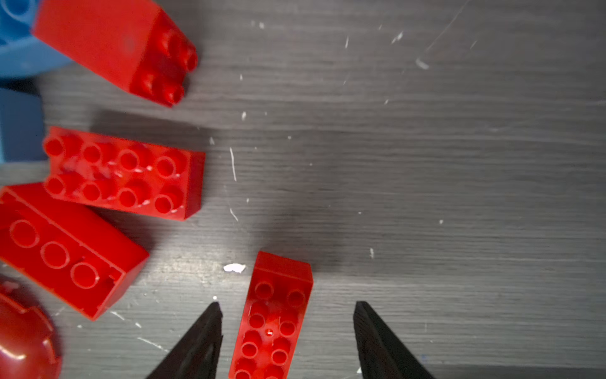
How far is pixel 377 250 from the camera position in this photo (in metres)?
0.123

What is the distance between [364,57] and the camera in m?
0.107

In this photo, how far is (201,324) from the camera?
7.4 cm

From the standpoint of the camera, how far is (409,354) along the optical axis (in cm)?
6.4

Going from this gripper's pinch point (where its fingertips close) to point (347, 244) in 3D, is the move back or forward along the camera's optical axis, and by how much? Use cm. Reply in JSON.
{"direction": "forward", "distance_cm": 2.8}

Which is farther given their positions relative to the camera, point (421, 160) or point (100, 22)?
point (421, 160)

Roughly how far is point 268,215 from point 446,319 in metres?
0.125

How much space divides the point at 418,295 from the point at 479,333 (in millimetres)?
48

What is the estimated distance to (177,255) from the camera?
12.4 cm

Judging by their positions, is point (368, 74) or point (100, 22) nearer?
point (100, 22)

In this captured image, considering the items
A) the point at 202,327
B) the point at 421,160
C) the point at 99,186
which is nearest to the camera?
the point at 202,327

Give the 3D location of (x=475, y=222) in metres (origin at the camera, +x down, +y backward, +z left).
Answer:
(0.017, -0.121, -0.106)

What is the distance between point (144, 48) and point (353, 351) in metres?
0.182

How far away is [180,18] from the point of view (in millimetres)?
104

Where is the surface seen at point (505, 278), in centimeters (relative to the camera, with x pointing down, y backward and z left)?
(4.9, -12.6, -12.8)

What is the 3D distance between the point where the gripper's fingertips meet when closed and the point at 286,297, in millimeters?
10

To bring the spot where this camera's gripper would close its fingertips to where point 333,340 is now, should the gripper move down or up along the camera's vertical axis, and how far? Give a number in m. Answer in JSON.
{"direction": "down", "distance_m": 0.038}

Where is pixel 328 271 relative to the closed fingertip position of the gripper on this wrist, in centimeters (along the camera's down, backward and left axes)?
(-0.6, -3.1, -2.4)

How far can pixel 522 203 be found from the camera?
11.9cm

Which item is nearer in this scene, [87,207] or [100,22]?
[100,22]

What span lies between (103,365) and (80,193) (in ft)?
0.373

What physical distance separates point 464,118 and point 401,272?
0.282ft

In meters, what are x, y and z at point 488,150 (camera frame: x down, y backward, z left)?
(-0.021, -0.114, -0.107)

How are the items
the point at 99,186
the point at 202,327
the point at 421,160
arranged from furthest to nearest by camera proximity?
1. the point at 421,160
2. the point at 99,186
3. the point at 202,327

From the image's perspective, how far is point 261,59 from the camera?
0.351 feet

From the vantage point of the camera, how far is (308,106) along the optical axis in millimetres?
111
